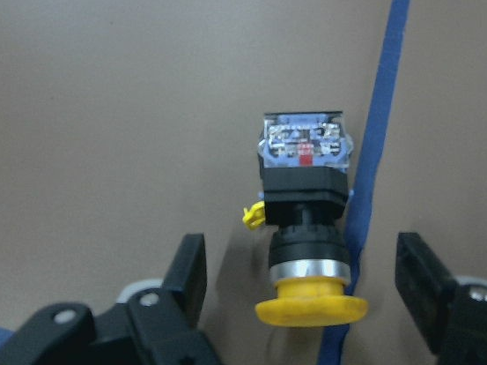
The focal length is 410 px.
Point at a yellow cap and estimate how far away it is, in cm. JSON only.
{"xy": [310, 300], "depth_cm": 13.0}
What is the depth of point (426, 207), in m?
0.17
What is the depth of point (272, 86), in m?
0.20
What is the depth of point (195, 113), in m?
0.20
